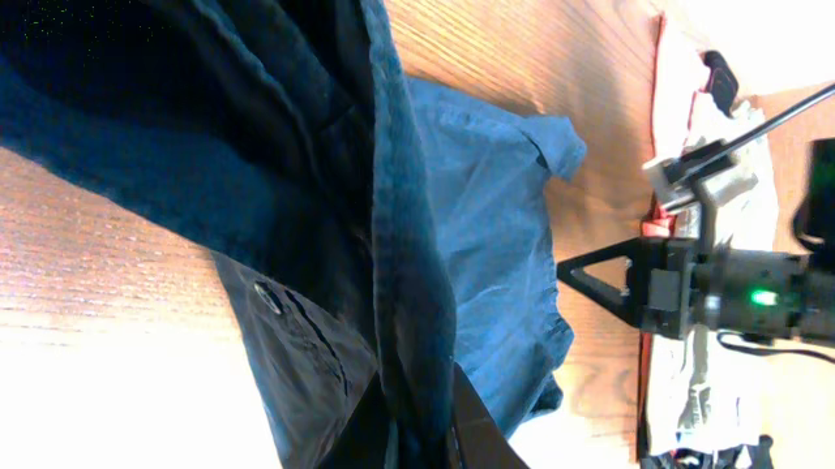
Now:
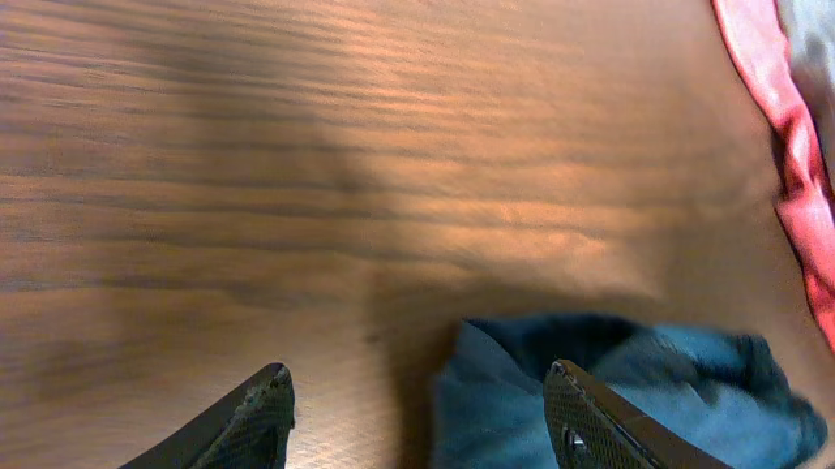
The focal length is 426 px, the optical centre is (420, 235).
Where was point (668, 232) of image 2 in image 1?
[576, 204]
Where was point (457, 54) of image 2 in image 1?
[504, 58]
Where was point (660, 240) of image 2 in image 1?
[570, 206]
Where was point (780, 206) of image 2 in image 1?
[643, 223]
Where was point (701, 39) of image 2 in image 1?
[636, 106]
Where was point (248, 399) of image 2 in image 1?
on the gripper
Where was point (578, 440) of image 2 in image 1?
on the gripper
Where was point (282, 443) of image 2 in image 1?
on the gripper
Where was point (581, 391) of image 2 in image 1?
on the gripper
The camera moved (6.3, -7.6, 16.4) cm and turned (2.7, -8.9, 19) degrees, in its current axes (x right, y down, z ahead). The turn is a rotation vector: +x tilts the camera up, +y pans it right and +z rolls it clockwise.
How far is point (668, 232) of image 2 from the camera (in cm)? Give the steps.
Same point in image 1: (576, 204)
Lens distortion: small
With the camera's turn undone = (576, 204) rotated by (-2.7, 8.9, -19) degrees = (637, 159)
Parallax in y = 159 - 232 = -73 px
Pixels from centre = 159 - 235 = -76 px
Depth = (focal length * move down - pixels from centre * move ahead) / parallax = (426 * (-7.6) - (-76) * 16.4) / (-73) = (-3237.6 - (-1246.4)) / (-73) = -1991.2 / (-73) = 27.3 cm
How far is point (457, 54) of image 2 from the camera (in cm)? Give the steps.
Same point in image 1: (504, 58)
Lens distortion: small
With the camera's turn undone = (504, 58) rotated by (-2.7, 8.9, -19) degrees = (511, 47)
Parallax in x = 511 - 457 = 54 px
Pixels from centre = 511 - 420 = 91 px
Depth = (focal length * move right - pixels from centre * move ahead) / parallax = (426 * 6.3 - 91 * 16.4) / 54 = (2683.8 - 1492.4) / 54 = 1191.4 / 54 = 22.1 cm
